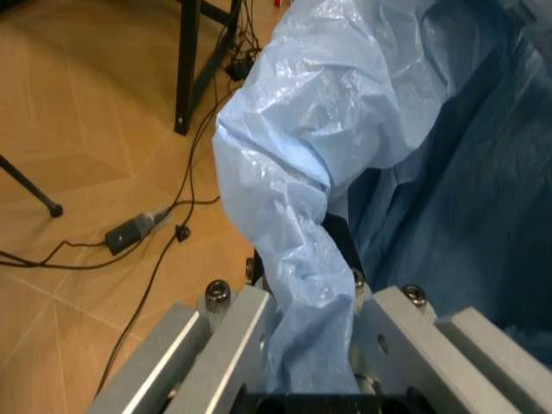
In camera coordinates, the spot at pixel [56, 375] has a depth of 666 mm.
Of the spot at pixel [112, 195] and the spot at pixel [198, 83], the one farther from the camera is the spot at pixel [198, 83].
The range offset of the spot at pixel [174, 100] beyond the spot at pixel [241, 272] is 335 mm.
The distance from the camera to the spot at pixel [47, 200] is 801 mm.
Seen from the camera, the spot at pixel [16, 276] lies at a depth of 742 mm.
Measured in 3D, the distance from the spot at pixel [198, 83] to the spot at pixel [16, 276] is 867 mm.
